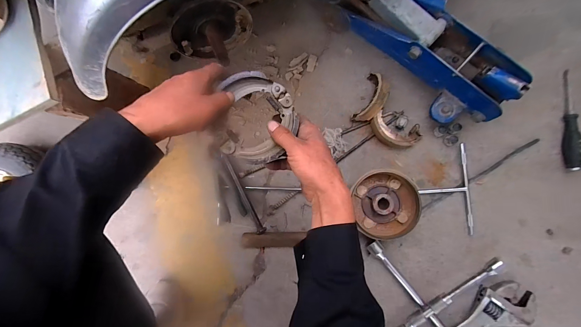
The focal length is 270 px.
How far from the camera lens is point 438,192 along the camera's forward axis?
57.2 cm

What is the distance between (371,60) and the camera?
0.63 m

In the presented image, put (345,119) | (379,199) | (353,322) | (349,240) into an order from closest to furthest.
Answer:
(353,322) < (349,240) < (379,199) < (345,119)

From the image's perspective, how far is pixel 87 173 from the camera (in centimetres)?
23.7

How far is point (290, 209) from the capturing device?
0.61 m

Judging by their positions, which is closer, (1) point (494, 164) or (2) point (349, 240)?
(2) point (349, 240)

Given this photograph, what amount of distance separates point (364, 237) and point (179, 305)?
0.46 m

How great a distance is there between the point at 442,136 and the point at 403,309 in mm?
375

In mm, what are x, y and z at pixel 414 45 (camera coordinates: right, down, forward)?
(234, -222, 501)

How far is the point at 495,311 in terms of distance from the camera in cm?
52.8

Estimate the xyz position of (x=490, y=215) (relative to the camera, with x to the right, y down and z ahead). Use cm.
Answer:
(42.3, 10.9, 56.3)

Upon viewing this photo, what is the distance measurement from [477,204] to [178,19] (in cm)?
66.3

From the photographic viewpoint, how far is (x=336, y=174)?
32.4 cm

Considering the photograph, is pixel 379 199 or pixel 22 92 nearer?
pixel 22 92

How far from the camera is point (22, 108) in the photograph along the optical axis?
372 millimetres

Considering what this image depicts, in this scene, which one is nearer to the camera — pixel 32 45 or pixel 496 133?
pixel 32 45

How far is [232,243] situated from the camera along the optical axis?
23.90 inches

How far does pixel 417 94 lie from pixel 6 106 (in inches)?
28.65

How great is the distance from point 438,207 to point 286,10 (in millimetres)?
564

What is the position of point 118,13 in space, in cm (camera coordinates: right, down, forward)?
(-17.9, -15.6, 27.6)

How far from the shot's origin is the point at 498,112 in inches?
19.01

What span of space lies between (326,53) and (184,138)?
0.40m

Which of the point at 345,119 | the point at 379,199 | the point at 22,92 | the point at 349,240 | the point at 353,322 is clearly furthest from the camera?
the point at 345,119
